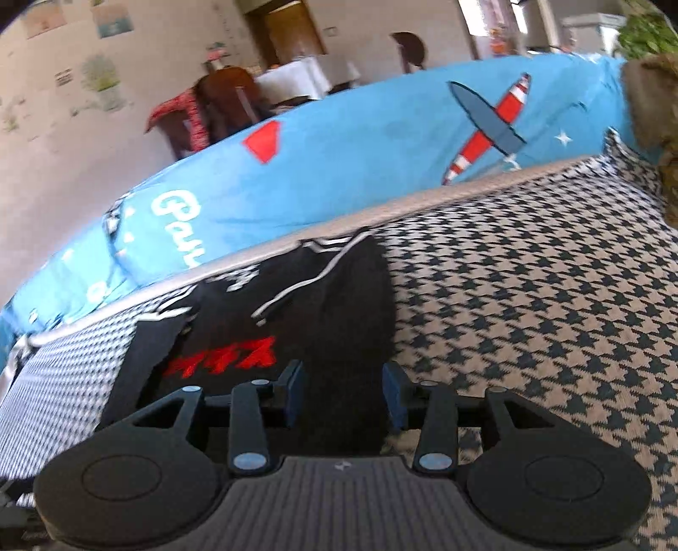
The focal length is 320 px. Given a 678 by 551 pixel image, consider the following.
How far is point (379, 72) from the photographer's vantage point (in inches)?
125.04

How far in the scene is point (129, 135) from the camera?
1424mm

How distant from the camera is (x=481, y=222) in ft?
1.036

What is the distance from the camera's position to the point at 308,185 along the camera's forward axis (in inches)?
16.08

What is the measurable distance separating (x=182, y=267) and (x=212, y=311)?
18.2 centimetres

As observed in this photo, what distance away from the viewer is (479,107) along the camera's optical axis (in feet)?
1.103

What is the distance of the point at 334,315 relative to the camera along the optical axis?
277mm

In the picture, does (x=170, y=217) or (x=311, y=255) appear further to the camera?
(x=170, y=217)

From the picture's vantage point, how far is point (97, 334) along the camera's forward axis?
47.2 cm

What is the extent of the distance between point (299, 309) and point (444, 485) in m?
0.261

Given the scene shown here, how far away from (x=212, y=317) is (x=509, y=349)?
0.309 meters

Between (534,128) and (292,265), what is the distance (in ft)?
1.237

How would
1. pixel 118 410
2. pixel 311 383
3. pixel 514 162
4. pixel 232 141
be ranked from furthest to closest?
pixel 232 141, pixel 514 162, pixel 118 410, pixel 311 383

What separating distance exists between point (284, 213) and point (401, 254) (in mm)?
189

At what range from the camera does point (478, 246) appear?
0.948 ft

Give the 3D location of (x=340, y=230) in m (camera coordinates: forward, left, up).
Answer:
(0.399, 0.003, 0.080)

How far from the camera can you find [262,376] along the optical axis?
0.266 metres

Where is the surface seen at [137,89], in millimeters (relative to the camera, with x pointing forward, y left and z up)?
(1415, 1345, 1336)

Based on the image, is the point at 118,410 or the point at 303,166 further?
the point at 303,166

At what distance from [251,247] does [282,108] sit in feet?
4.391

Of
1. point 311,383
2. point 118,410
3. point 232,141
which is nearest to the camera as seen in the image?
point 311,383

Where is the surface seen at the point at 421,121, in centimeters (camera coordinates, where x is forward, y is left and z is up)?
(35.7, -10.3, 22.3)
